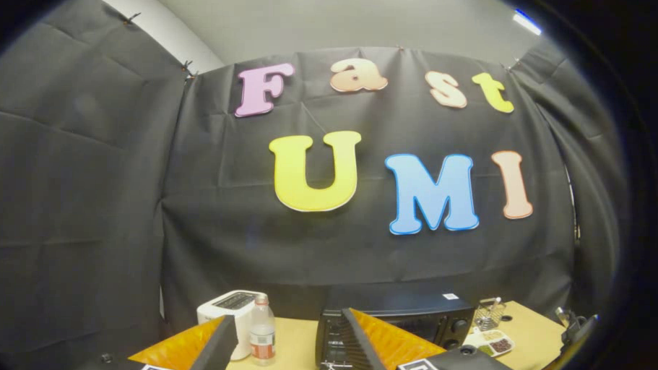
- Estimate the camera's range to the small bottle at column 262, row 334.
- 410 millimeters
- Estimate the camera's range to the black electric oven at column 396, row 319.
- 385 millimeters
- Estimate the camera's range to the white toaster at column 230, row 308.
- 450 millimeters
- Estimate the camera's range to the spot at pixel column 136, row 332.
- 453 millimeters
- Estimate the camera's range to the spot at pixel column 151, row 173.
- 774 millimeters
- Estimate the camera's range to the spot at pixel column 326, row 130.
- 923 millimeters
